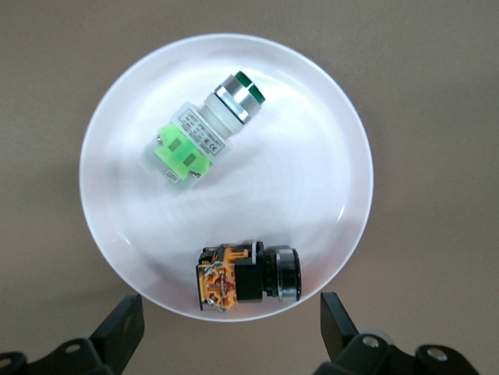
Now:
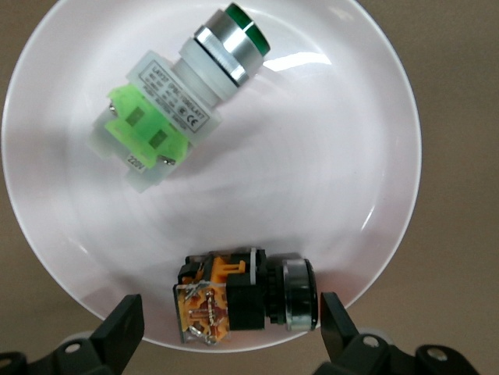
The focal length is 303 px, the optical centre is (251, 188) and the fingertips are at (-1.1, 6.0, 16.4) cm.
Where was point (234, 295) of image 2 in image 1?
[240, 272]
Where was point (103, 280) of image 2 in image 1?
[141, 266]
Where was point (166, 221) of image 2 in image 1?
[189, 220]
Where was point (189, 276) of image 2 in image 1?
[206, 260]
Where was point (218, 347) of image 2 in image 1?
[228, 315]
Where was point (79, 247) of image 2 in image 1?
[125, 239]
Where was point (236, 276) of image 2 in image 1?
[241, 259]
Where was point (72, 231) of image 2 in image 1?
[120, 227]
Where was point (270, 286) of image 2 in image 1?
[266, 267]
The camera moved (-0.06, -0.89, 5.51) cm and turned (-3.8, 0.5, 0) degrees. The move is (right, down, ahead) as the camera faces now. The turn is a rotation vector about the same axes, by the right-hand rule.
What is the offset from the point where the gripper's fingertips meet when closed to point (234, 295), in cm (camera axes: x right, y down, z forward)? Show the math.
Same point in image 1: (240, 272)
Lens distortion: small
With the camera's turn undone = (240, 272) rotated by (3.8, -0.5, 0) degrees = (238, 251)
Shift in y = 251 − 295 = -44 px
Pixels from centre = 251 − 188 = 63 px
Depth = (focal length × move down − pixels from centre × move ahead) / shift = (303 × (-0.89) − 63 × 5.51) / (-44) = (-269.67 − 347.13) / (-44) = -616.8 / (-44) = 14.0 cm
Right of the camera = (x − centre x) × depth / focal length = (234 − 251) × 14.0 / 303 = -0.8 cm
Down from the camera = (y − centre y) × depth / focal length = (295 − 188) × 14.0 / 303 = 4.9 cm
Offset = (right, down, depth) − fingertips = (-0.8, 4.9, 14.0) − (-1.1, 6.0, 16.4) = (0.3, -1.1, -2.4) cm
Between the fingers? maybe
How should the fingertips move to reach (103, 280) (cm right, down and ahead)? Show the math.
Same point in image 1: (141, 266)
Lens distortion: small
With the camera's turn undone = (141, 266) rotated by (3.8, -0.5, 0) degrees = (140, 245)
Shift in x = 140 − 103 = 37 px
Pixels from centre = 140 − 251 = -111 px
Depth = (focal length × move right − pixels from centre × move ahead) / shift = (303 × (-0.06) − (-111) × 5.51) / 37 = (-18.18 − (-611.61)) / 37 = 593.43 / 37 = 16.0 cm
Right of the camera = (x − centre x) × depth / focal length = (103 − 251) × 16.0 / 303 = -7.8 cm
Down from the camera = (y − centre y) × depth / focal length = (280 − 188) × 16.0 / 303 = 4.9 cm
Offset = (right, down, depth) − fingertips = (-7.8, 4.9, 16.0) − (-1.1, 6.0, 16.4) = (-6.7, -1.1, -0.4) cm
Between the fingers? no
